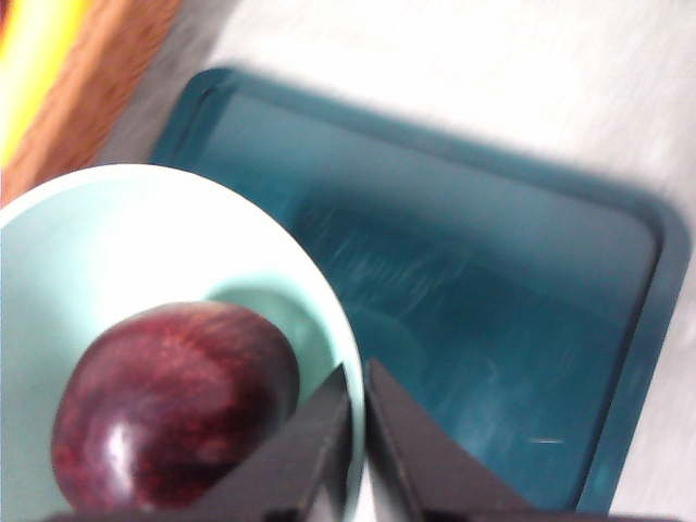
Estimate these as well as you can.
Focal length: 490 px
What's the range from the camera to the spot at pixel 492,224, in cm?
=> 23.2 cm.
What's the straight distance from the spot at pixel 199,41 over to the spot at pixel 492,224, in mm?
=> 198 mm.
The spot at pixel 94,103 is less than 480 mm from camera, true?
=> Yes.
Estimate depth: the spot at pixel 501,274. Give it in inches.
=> 8.9 in.
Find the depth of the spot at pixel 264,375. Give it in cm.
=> 12.7 cm.
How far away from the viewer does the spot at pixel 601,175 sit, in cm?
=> 22.9 cm.
